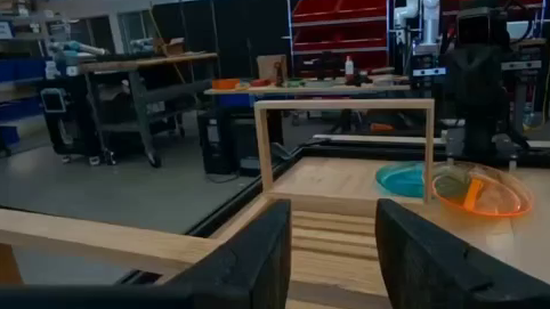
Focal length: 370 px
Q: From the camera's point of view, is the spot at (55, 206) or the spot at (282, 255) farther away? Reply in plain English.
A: Out of the spot at (282, 255) and the spot at (55, 206), the one further from the camera is the spot at (55, 206).
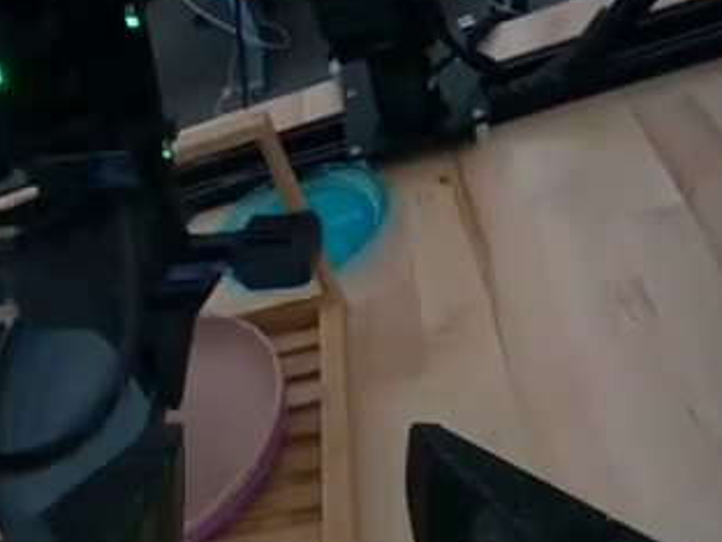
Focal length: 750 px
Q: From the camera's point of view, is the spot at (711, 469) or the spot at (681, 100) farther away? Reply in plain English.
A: Out of the spot at (681, 100) and the spot at (711, 469), the one further from the camera is the spot at (681, 100).
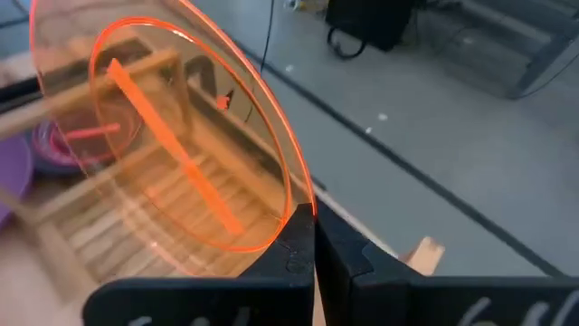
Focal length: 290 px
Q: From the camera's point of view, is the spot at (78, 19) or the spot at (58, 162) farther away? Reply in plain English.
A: Out of the spot at (58, 162) and the spot at (78, 19), the one further from the camera is the spot at (58, 162).
